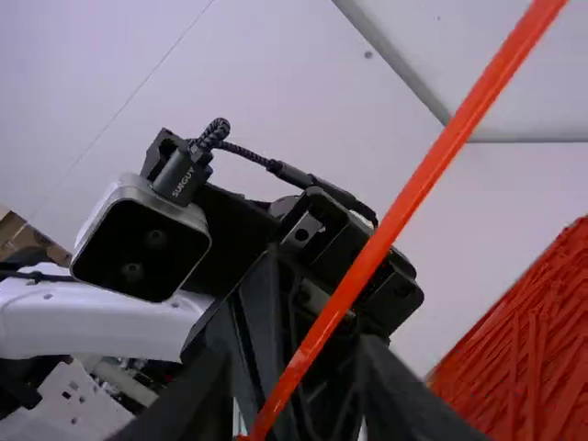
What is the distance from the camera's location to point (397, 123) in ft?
2.67

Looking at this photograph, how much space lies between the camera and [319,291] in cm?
14.4

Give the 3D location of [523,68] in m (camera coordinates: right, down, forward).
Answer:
(0.357, -0.245, 0.559)

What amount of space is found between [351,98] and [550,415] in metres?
0.66

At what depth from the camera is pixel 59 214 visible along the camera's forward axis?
0.75 meters

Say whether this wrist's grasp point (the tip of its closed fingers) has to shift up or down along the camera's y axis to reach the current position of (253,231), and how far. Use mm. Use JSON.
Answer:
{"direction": "up", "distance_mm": 32}

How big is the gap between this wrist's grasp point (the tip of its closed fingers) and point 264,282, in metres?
0.04

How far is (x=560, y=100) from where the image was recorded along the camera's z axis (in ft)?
1.81

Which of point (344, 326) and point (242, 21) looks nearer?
point (344, 326)

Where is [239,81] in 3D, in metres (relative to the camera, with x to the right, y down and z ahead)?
(-0.117, -0.299, 0.750)

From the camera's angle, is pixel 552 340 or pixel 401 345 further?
pixel 401 345

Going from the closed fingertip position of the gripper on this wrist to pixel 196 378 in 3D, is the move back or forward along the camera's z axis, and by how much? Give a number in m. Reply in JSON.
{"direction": "back", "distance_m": 0.025}

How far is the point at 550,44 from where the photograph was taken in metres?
0.49

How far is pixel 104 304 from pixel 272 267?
0.18m

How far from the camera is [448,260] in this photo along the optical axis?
1.984ft

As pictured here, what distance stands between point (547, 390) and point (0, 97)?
3.214ft

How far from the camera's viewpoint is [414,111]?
2.677 ft

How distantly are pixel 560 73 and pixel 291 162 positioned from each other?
0.49m

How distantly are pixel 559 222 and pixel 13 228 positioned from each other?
3.07 m

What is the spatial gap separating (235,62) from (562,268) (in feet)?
2.19

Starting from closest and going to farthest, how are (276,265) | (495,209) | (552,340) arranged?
(276,265) → (552,340) → (495,209)

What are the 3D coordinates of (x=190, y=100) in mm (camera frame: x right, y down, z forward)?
(-216, -257, 743)

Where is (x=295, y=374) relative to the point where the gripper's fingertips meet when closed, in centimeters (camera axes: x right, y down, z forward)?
(-0.1, 0.7, 0.5)

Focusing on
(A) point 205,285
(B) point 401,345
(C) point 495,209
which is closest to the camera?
(A) point 205,285

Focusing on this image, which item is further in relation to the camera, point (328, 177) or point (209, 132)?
point (328, 177)

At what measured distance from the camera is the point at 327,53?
2.509ft

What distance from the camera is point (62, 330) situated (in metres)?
0.26
